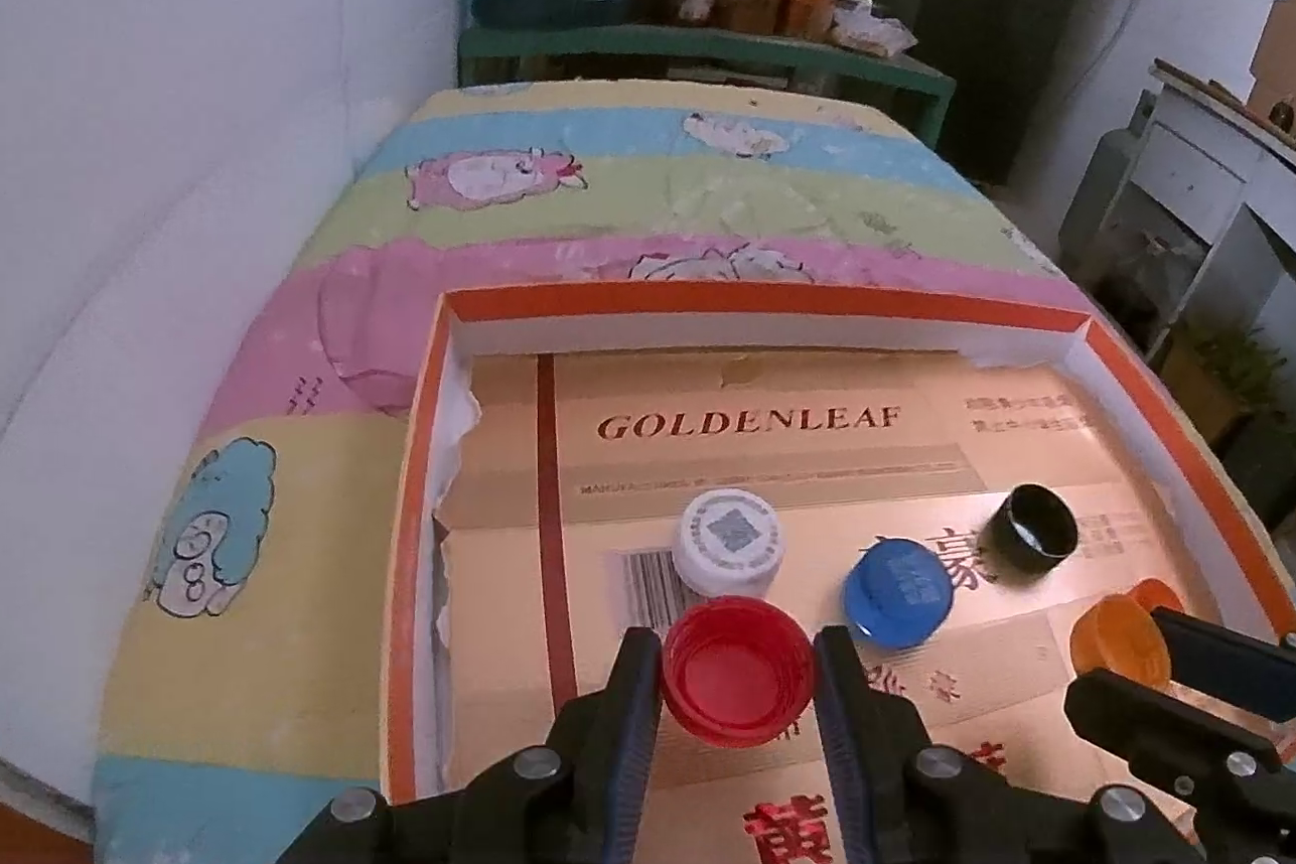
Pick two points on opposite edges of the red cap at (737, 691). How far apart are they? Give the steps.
Actual size ≈ 3.0 cm
Opposite edges: (737, 596), (737, 746)
Size in the image = 746 - 596 = 150 px
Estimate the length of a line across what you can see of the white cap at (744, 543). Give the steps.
Actual size ≈ 2.9 cm
Opposite edges: (675, 543), (783, 543)
Size in the image = 783 - 675 = 108 px
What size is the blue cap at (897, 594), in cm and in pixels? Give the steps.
Actual size ≈ 3.1 cm
Opposite edges: (866, 637), (931, 551)
Size in the image = sqrt((931 - 866)^2 + (637 - 551)^2) = 108 px
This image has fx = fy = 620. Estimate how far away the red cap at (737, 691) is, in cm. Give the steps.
Distance = focal length * actual size / size in the image = 620 * 3.0 / 150 = 12.4 cm
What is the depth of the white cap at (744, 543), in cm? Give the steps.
Distance = focal length * actual size / size in the image = 620 * 2.9 / 108 = 16.6 cm
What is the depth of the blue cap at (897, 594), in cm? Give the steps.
Distance = focal length * actual size / size in the image = 620 * 3.1 / 108 = 17.8 cm
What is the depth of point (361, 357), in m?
0.213
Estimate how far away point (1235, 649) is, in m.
0.115
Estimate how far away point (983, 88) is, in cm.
169.0
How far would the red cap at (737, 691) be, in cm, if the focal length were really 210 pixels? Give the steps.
Distance = focal length * actual size / size in the image = 210 * 3.0 / 150 = 4.2 cm
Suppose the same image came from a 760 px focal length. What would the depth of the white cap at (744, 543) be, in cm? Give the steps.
Distance = focal length * actual size / size in the image = 760 * 2.9 / 108 = 20.4 cm
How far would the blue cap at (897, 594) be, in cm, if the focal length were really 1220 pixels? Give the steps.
Distance = focal length * actual size / size in the image = 1220 * 3.1 / 108 = 35.0 cm
